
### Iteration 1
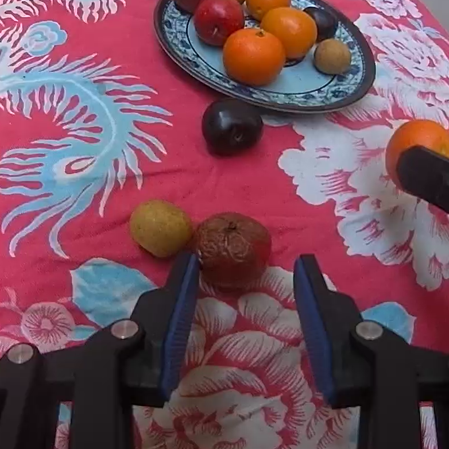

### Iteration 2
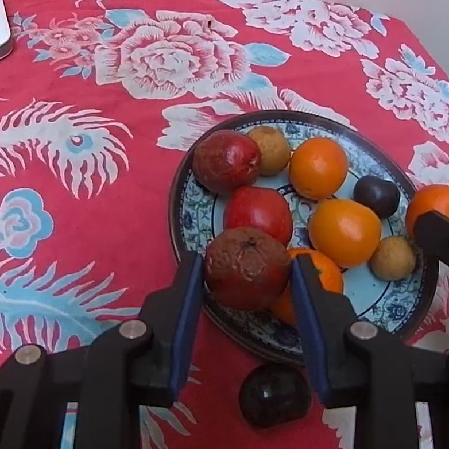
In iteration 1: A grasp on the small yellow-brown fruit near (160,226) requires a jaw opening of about 24 millimeters.
